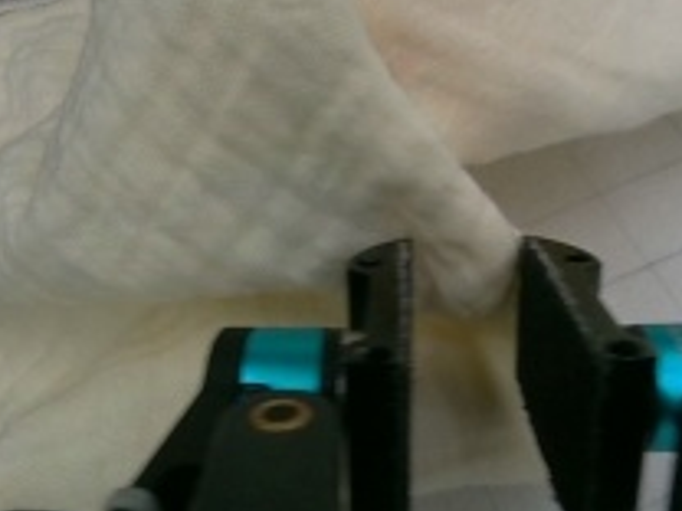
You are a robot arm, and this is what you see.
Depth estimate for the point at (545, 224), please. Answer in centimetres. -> 14.3 cm
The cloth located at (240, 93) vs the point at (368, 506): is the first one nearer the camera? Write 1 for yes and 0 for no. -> 0
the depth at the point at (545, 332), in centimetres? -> 8.7 cm
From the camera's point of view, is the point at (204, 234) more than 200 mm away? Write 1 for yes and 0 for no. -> 0
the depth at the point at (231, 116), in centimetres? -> 9.8 cm
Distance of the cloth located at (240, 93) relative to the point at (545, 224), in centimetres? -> 7.4 cm
